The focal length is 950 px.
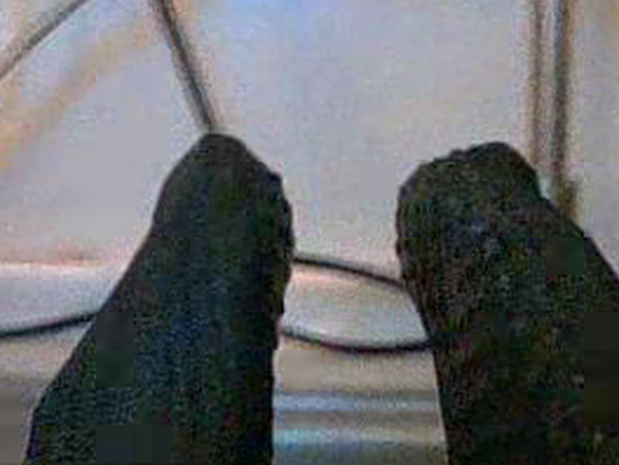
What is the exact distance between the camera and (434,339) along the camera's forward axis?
9.7 cm

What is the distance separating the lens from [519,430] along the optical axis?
74mm

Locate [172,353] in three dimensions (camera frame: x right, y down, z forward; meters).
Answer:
(-0.010, 0.009, 0.070)

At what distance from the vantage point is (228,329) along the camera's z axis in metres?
0.07

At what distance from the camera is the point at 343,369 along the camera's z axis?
0.43 metres

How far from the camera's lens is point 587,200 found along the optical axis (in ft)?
1.50

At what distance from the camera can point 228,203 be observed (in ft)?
0.30

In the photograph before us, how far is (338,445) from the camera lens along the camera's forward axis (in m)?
0.37

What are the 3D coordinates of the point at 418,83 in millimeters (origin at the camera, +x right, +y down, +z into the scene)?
(52, -71, 441)

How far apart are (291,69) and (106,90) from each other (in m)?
0.09

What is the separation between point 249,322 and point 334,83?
14.68 inches

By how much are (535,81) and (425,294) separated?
0.31m

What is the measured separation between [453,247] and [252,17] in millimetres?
363

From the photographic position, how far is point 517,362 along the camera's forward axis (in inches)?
2.97

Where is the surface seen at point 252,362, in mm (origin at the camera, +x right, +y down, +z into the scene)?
(-5, 10, 75)

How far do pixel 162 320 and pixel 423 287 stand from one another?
37 mm

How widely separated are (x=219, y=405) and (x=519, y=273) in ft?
0.09

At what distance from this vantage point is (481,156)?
0.325 feet
